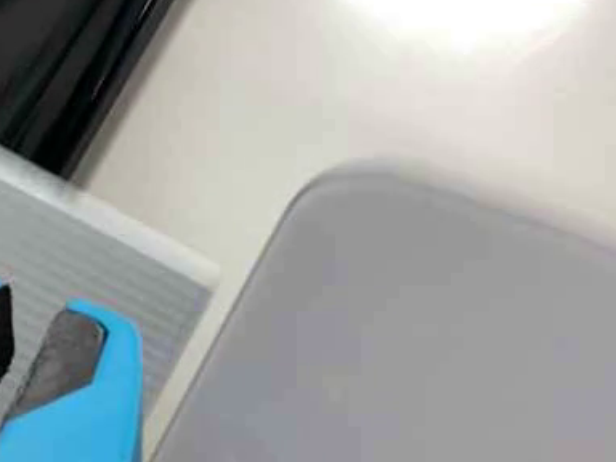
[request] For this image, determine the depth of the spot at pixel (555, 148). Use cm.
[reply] 71.8 centimetres
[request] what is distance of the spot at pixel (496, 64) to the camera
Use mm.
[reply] 751 millimetres
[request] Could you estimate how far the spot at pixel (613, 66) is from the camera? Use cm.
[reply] 73.5 centimetres
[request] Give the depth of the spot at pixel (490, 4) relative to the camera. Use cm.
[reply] 77.2 centimetres
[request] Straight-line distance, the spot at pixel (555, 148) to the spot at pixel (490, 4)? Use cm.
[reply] 17.0 centimetres
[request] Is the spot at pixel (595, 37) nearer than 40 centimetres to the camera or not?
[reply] Nope
